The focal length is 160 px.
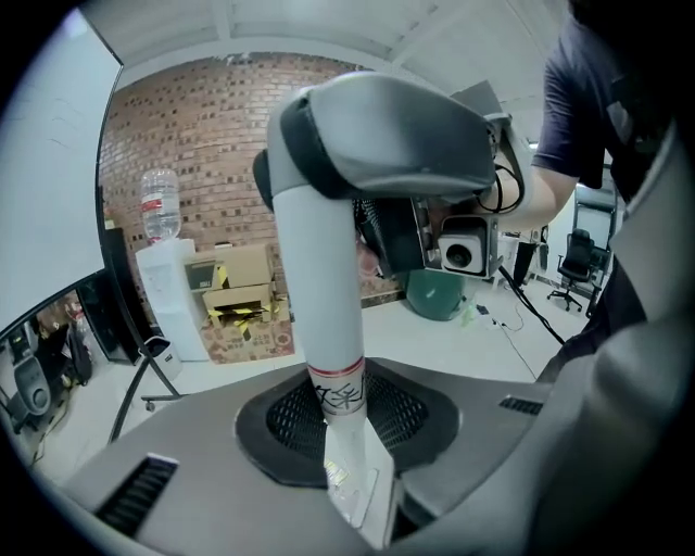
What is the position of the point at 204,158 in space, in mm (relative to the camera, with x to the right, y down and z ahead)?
(-959, -796, 809)

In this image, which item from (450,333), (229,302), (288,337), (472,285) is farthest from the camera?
(472,285)

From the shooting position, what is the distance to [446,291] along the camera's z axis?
121.0 centimetres

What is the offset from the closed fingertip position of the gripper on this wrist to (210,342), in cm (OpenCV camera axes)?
(-82.3, 39.6, 70.2)

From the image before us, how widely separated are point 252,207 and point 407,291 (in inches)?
58.30

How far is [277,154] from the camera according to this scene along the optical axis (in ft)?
0.188

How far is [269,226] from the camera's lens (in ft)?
3.730

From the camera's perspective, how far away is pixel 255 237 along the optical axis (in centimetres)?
112.2

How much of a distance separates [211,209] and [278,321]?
92.4 centimetres

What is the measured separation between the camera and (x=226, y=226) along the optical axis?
1.020 metres

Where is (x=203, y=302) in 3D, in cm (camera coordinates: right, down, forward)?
(-93.1, 21.6, 91.0)

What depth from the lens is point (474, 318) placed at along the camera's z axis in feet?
4.367

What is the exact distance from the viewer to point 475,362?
867 mm

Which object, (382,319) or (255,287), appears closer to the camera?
(255,287)

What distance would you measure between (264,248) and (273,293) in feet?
1.358

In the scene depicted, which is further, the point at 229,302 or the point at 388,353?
the point at 388,353

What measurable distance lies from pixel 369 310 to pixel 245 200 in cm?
145.1

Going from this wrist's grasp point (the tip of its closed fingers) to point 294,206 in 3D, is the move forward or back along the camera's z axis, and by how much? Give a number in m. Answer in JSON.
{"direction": "back", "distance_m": 0.050}

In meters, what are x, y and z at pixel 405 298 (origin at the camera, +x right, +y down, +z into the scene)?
(0.752, 0.319, 1.819)

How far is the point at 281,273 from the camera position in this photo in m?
1.268

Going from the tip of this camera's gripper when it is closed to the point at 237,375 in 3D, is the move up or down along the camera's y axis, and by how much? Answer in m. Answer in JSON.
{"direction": "down", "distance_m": 0.599}

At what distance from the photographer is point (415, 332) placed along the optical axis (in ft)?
4.095

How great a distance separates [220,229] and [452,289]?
1845 mm

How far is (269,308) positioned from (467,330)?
159.2cm

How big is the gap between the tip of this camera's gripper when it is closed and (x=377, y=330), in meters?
1.310

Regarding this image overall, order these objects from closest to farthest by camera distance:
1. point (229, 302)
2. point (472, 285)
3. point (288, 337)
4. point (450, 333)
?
1. point (229, 302)
2. point (288, 337)
3. point (450, 333)
4. point (472, 285)

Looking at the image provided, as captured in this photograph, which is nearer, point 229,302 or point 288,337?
point 229,302
